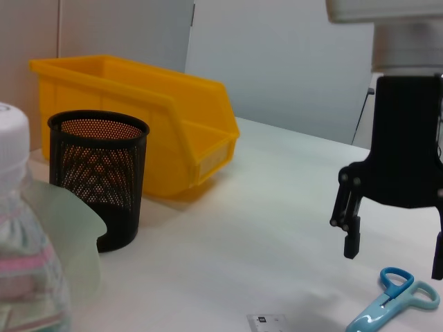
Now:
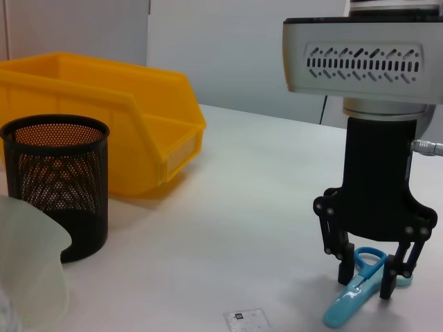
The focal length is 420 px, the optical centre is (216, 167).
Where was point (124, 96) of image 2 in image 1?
[165, 98]
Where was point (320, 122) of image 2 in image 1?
[351, 143]
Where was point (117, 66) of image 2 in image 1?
[159, 71]
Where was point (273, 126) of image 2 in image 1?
[304, 143]
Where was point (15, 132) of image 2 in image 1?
[61, 124]
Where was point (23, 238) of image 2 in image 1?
[61, 223]
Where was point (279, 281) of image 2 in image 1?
[303, 291]
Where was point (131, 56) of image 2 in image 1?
[170, 64]
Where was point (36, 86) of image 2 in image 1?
[83, 83]
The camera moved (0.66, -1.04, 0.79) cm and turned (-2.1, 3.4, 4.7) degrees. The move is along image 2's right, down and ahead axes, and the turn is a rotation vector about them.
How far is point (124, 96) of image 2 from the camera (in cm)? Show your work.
Match in image 1: (165, 98)
Lens distortion: small
Without the rotation = (165, 98) rotated by (2.1, -3.4, -4.7) degrees = (133, 87)
Disparity in x = 133 - 124 = 9 px, too small to triangulate
Estimated depth ≈ 40.5 cm
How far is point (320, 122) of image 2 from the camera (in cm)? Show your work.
Match in image 1: (351, 143)
Lens distortion: small
Without the rotation = (351, 143) rotated by (2.1, -3.4, -4.7) degrees = (321, 118)
Disparity in y = 118 - 122 = -4 px, too small to triangulate
Estimated depth ≈ 92.6 cm
